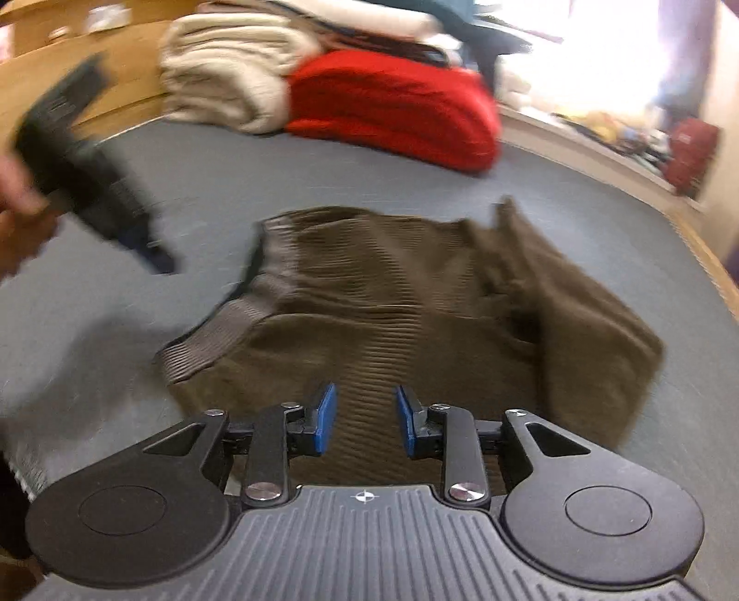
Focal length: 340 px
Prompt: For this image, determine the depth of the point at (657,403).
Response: 33.6 centimeters.

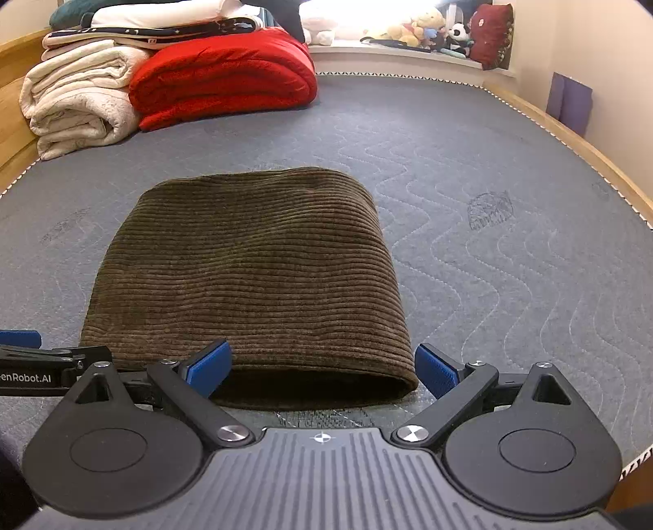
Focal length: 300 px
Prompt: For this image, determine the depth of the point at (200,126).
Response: 79.0 centimeters.

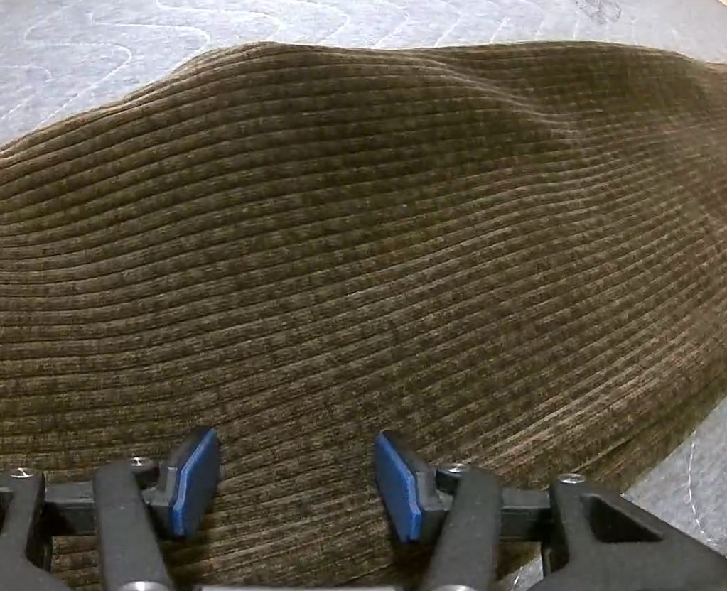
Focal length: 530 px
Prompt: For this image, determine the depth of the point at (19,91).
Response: 24.2 centimeters.

